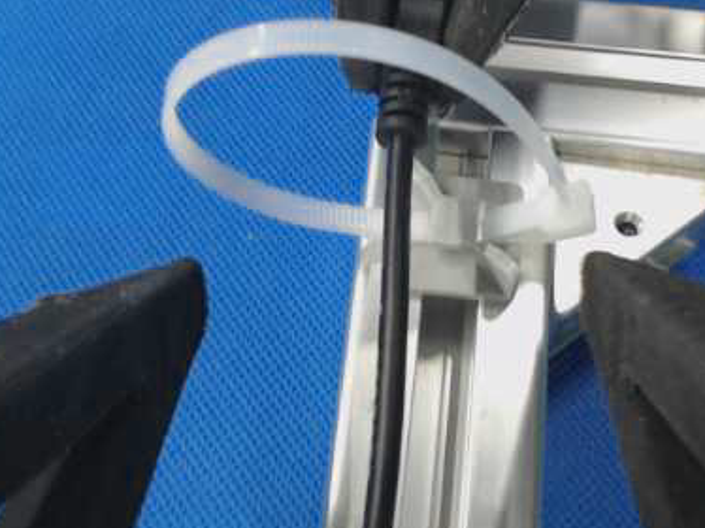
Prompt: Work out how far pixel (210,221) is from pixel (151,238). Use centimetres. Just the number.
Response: 1.1

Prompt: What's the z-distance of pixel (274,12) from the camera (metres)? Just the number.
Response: 0.244

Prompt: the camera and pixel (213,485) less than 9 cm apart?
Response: no

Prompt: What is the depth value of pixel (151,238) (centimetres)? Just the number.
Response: 22.1

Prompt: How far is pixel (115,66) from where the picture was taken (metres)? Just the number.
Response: 0.239

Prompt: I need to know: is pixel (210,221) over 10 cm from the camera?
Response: yes

